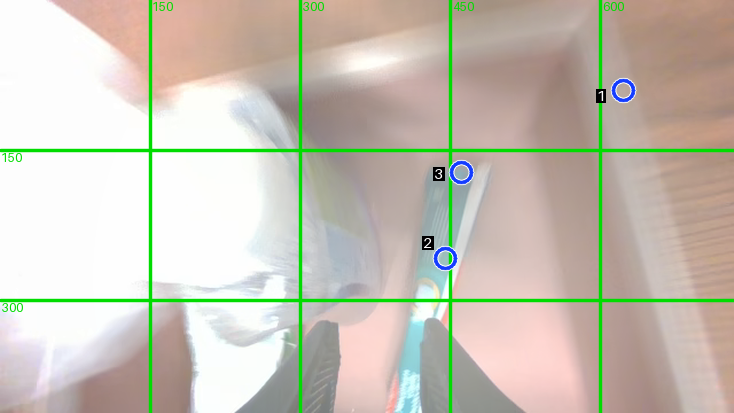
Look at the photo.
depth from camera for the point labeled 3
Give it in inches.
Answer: 7.5 inches
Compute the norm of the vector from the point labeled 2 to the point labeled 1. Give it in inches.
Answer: 4.9 inches
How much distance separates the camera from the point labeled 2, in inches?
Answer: 7.0 inches
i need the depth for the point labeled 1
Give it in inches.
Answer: 7.3 inches
